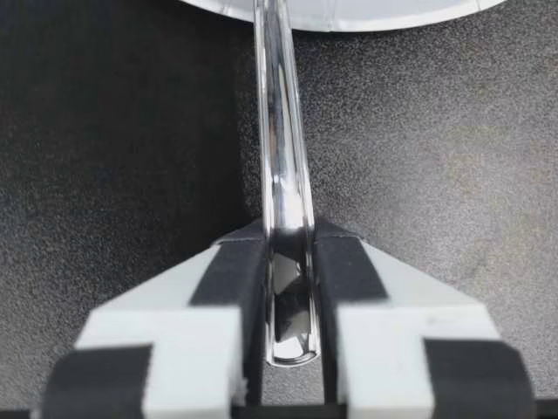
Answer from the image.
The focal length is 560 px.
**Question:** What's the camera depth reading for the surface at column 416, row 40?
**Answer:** 17.4cm

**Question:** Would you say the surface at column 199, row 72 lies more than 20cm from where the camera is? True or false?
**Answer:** False

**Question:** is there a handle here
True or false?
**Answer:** True

